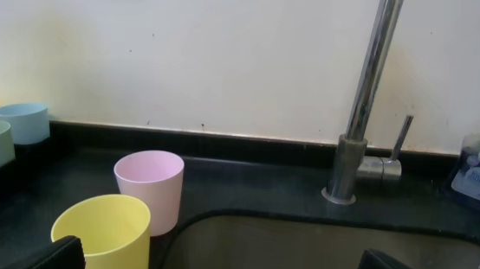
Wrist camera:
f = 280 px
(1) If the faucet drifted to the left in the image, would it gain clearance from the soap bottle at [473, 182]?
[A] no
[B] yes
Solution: [B] yes
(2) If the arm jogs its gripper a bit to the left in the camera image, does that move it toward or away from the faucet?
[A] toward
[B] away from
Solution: [B] away from
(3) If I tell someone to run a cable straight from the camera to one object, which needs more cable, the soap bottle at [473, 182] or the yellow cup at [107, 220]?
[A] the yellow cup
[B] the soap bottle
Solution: [B] the soap bottle
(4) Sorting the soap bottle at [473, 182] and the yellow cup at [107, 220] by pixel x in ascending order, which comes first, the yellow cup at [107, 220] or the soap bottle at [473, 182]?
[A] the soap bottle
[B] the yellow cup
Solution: [B] the yellow cup
